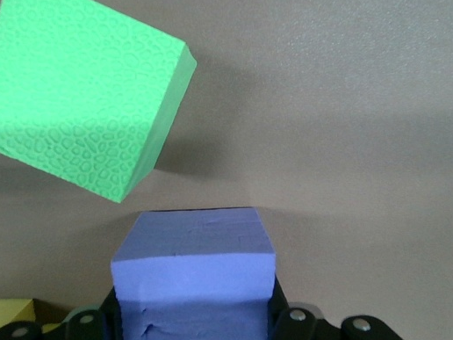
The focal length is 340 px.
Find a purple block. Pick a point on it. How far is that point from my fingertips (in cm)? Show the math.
Where the fingertips would meet: pixel (199, 283), depth ≈ 16.4 cm
Purple block: pixel (193, 271), depth ≈ 12.3 cm
Ahead = object depth - fingertip depth = 12.3 - 16.4 = -4.1 cm
Right of the fingertips ≈ 0.1 cm
Down from the fingertips ≈ -1.9 cm
Distance = sqrt(ahead^2 + right^2 + down^2) = sqrt((-4.1)^2 + 0.1^2 + (-1.9)^2) = 4.5 cm
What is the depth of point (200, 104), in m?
0.174
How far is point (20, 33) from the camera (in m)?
0.109
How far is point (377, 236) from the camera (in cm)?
18.6
